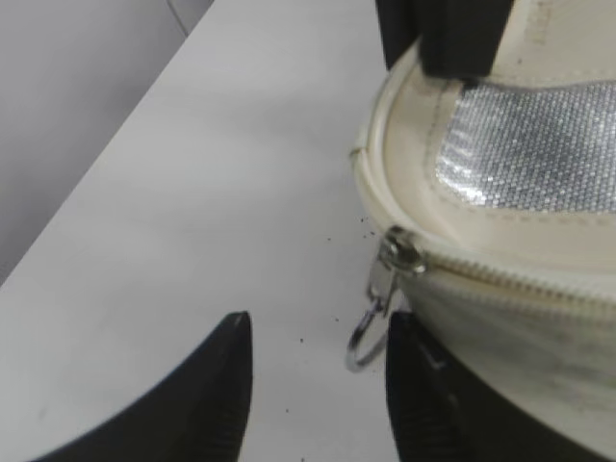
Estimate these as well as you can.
Operator: I need to know which is nearer the camera, point (448,386) or point (280,141).
Robot: Point (448,386) is nearer the lens.
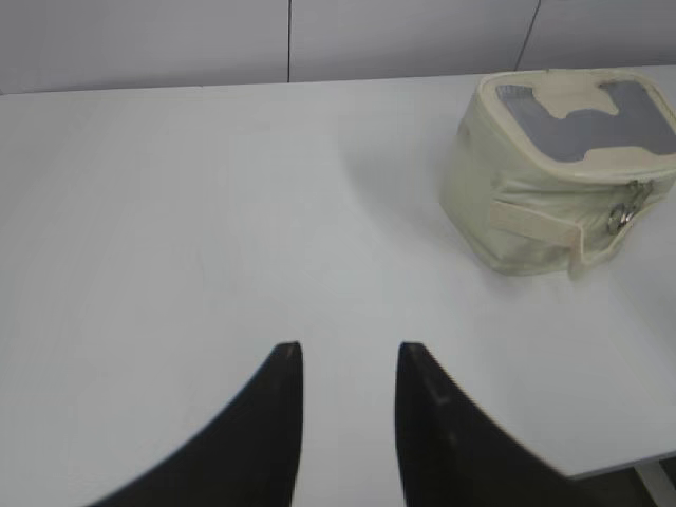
Operator: I need to know which is nearer the camera, point (502,222) or the bag @ (560,170).
Robot: The bag @ (560,170) is nearer the lens.
